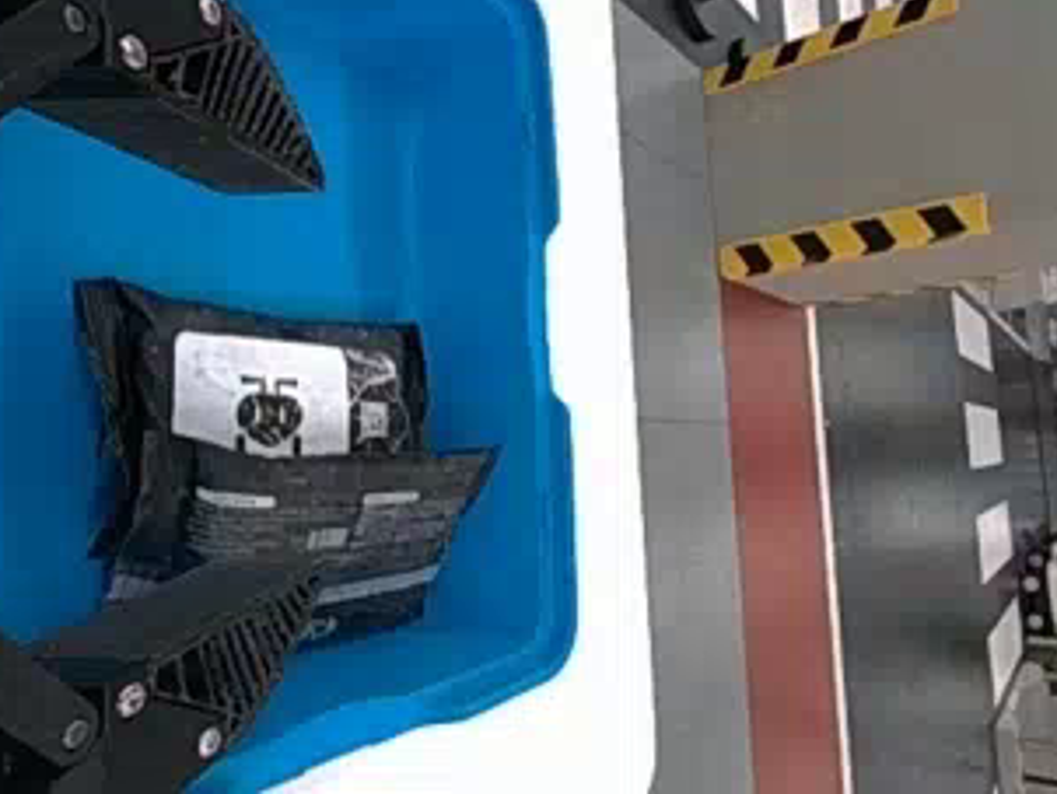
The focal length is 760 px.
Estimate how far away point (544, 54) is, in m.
0.37
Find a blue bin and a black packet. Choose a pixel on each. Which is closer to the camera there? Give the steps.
Blue bin: pixel (404, 36), depth ≈ 36.4 cm
Black packet: pixel (253, 383), depth ≈ 26.6 cm
Compare the depths: 26.6 < 36.4
Closer to the camera: black packet
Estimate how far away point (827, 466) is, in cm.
324.9
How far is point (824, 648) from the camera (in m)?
2.96
